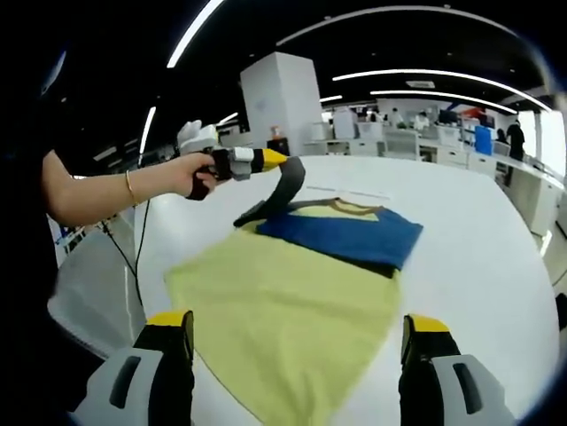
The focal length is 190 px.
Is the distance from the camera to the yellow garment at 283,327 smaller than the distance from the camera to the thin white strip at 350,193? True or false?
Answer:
true
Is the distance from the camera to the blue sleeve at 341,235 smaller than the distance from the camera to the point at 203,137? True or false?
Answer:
false
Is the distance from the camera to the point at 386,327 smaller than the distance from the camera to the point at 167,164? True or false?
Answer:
true
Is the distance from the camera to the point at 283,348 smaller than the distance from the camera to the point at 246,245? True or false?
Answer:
true
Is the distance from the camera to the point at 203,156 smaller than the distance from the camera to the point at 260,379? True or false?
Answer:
false
